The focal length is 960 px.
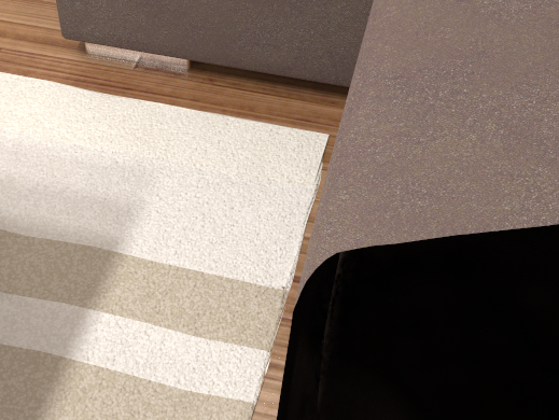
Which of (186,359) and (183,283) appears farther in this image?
(183,283)

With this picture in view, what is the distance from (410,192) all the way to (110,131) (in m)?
0.96

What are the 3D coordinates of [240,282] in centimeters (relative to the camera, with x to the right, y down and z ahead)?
(-6, 12, 153)

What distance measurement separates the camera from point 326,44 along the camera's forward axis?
1730 mm

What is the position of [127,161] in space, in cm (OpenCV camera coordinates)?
(-27, -9, 171)

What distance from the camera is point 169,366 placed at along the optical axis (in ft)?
4.67

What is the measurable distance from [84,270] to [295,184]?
0.40m

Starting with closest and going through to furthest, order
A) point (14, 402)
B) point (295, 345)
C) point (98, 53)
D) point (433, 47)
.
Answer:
point (295, 345) < point (433, 47) < point (14, 402) < point (98, 53)

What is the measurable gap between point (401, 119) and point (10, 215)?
2.81 feet

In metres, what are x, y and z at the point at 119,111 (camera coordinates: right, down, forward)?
(-0.30, -0.19, 1.79)

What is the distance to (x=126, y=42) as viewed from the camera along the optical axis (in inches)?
72.1

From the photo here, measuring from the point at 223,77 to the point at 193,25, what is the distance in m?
0.15

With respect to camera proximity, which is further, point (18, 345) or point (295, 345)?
point (18, 345)

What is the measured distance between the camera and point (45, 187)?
1652 mm

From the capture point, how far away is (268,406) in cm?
139

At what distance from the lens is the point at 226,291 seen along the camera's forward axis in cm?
152

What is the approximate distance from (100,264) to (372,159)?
28.3 inches

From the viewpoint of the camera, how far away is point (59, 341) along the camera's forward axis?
4.71 ft

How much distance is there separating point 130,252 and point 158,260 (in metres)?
0.05

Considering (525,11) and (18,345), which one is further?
(18,345)

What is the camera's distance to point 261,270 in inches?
61.3

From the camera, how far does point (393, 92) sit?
1.02 meters

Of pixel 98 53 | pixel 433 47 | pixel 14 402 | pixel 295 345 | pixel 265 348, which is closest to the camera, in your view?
pixel 295 345
